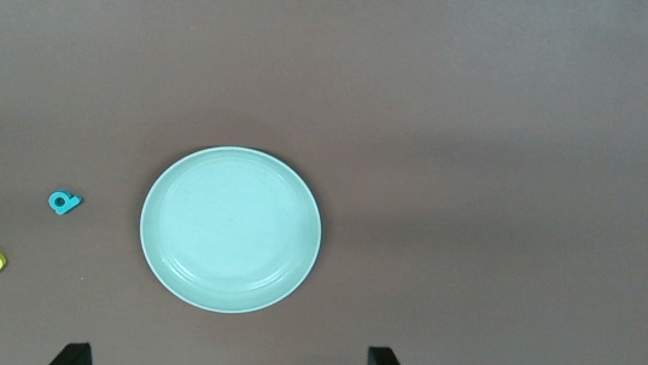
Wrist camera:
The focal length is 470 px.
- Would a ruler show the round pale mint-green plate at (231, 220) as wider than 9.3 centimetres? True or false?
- true
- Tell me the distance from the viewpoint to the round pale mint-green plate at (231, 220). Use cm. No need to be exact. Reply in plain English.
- In this image, the depth of the round pale mint-green plate at (231, 220) is roughly 53 centimetres.
